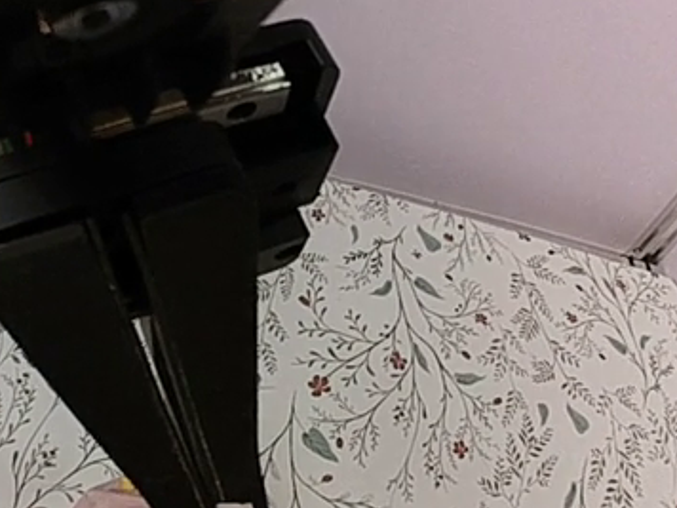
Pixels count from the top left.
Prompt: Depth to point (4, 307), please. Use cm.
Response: 8.7 cm

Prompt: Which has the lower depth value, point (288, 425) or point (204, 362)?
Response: Point (204, 362)

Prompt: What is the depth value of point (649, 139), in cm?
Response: 67.5 cm

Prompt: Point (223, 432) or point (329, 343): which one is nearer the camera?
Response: Point (223, 432)

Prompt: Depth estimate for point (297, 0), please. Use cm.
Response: 55.9 cm

